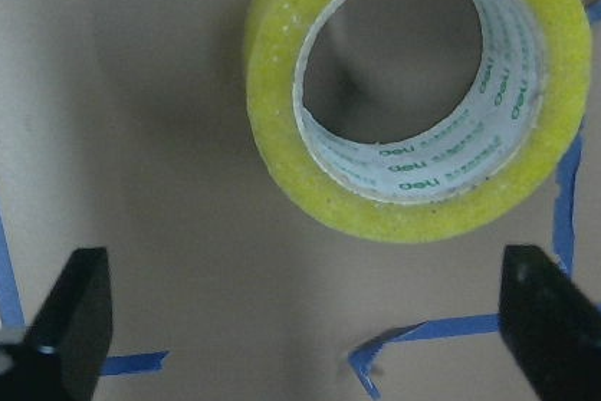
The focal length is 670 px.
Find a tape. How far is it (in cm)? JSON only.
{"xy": [424, 187], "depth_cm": 23.4}
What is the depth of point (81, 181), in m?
0.270
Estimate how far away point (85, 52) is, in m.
0.254
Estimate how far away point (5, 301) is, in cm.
28.5
